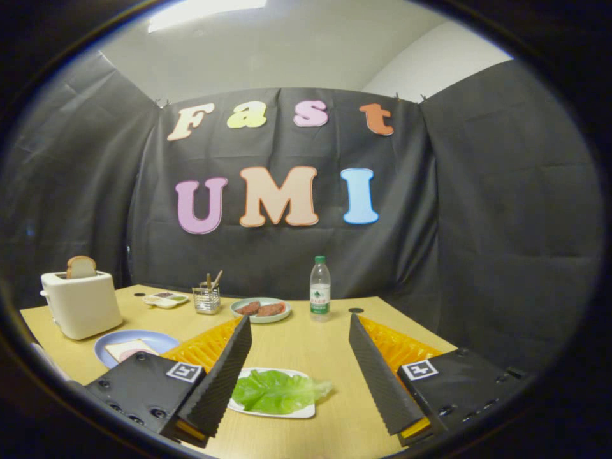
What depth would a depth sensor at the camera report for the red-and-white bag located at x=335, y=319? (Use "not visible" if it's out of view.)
not visible

